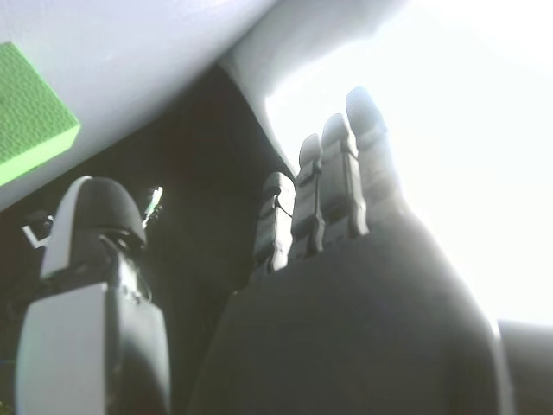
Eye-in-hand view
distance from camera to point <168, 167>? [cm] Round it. 86 centimetres
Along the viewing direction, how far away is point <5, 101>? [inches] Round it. 7 inches
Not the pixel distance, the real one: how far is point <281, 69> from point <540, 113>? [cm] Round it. 50 centimetres
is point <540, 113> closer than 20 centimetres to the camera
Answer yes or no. no
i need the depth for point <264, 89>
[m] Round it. 0.67 metres
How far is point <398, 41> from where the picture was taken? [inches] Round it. 20 inches
